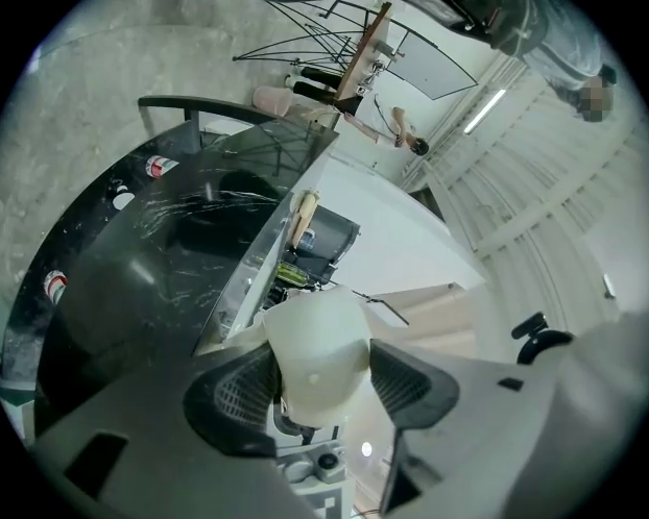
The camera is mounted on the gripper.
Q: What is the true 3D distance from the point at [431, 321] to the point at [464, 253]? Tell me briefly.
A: Somewhere around 4914 millimeters.
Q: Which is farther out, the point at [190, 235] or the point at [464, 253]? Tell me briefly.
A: Farther: the point at [464, 253]
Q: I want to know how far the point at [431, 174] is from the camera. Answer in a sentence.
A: It's 2748 millimeters away.
